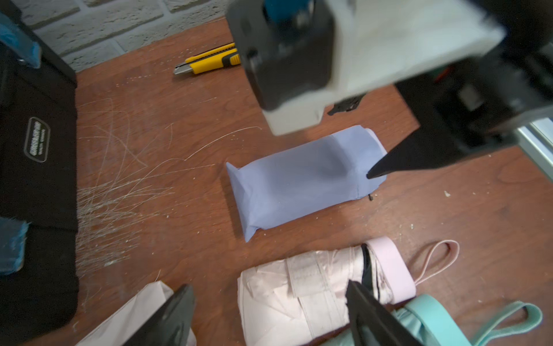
Please report the left/right offset of the fabric at pixel (308, 178) from the gripper. (in cm) Roughly is fine.
right by 4

What is the depth gap between the gripper fingertips and the fabric at pixel (308, 178), along the approach direction only? (in cm) Roughly is fine. Digits only.
12

